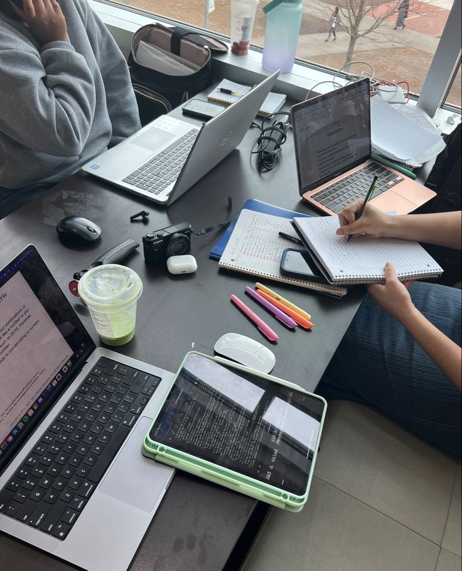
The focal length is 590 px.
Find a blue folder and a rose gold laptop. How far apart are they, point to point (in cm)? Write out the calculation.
Blue folder: pixel (256, 208), depth ≈ 107.0 cm
Rose gold laptop: pixel (346, 154), depth ≈ 117.3 cm
Gap across the image ≈ 22.0 cm
Depth gap = 117.3 - 107.0 = 10.3 cm
Total distance = √(gap across the image² + depth gap²) = √(22.0² + 10.3²) = 24.3 cm
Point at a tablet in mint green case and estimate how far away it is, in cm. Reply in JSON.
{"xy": [239, 430], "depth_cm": 75.5}
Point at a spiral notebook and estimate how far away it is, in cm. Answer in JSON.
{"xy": [362, 254], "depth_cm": 98.8}
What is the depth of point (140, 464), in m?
0.73
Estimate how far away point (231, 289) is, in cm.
93.1
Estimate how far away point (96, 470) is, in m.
0.72
